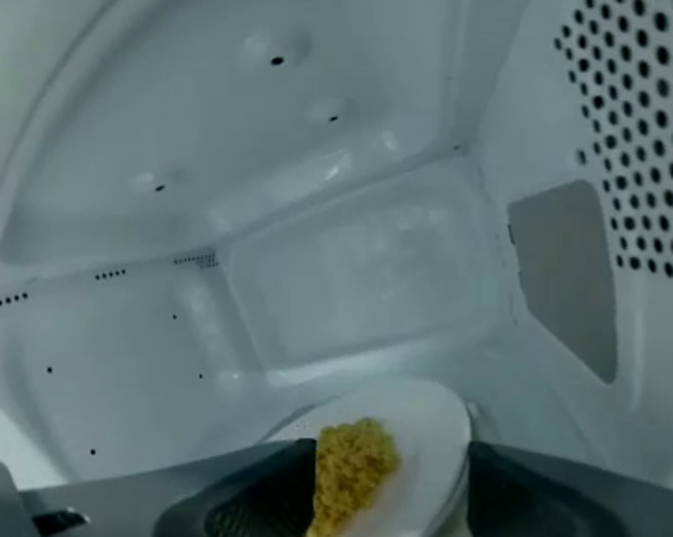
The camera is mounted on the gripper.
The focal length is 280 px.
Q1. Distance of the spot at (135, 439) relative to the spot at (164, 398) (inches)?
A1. 2.0

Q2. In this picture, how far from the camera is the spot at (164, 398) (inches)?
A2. 9.2

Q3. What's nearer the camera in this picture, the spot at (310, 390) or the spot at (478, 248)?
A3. spot at (478, 248)

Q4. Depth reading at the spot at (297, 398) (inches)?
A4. 11.7

